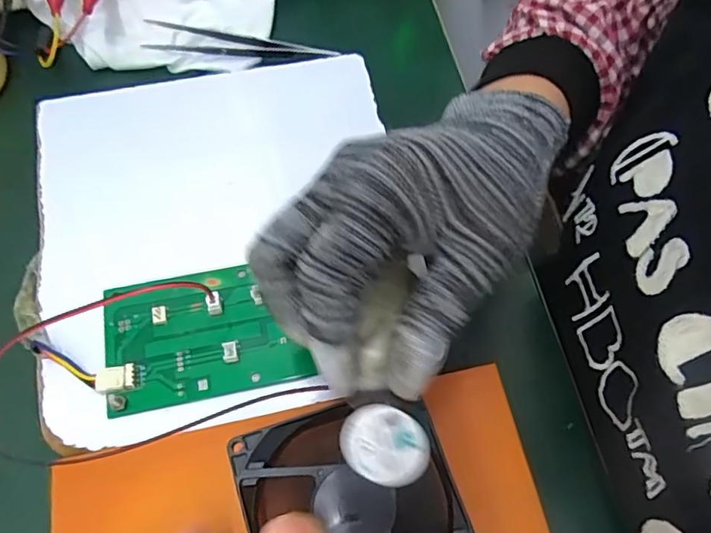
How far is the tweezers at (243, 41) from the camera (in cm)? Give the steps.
Edges: (144, 20), (339, 53)
Physical span parallel to the image plane ≈ 12.6 cm
Span in pixels = √((339 − 144)² + (53 − 20)²) = 198 px
Focal length ≈ 550 px
Depth = focal length × physical span / span in pixels = 550 × 12.6 / 198 = 35.0 cm
